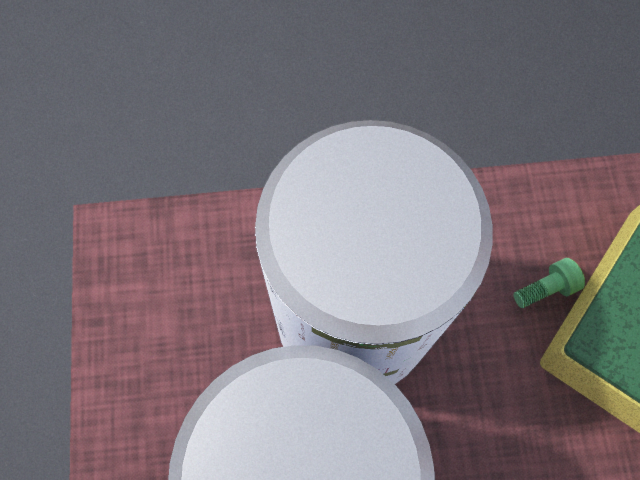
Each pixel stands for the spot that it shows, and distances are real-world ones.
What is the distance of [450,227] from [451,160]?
0.020 metres

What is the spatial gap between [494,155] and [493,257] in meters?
0.899

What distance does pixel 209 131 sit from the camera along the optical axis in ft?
3.906

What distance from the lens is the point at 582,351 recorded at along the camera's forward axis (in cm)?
26.5

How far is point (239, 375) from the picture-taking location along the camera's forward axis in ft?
0.585

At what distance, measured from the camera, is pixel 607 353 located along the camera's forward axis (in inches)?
10.42

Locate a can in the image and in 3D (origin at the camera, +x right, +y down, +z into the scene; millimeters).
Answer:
(372,242), at (14, 1, 190)

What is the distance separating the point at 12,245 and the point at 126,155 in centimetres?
23.1

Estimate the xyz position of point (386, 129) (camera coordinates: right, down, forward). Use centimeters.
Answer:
(1.9, -3.2, 20.1)

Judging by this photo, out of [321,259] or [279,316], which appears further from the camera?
[279,316]

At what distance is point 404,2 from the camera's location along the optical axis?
1276mm

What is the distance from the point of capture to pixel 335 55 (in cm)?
124.0

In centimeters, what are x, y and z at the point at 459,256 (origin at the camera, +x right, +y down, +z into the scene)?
(3.7, 0.4, 18.9)

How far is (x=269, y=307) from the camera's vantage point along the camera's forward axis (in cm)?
30.9

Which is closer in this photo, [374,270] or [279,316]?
[374,270]

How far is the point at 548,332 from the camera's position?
0.305 metres

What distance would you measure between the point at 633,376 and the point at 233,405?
16.3 cm
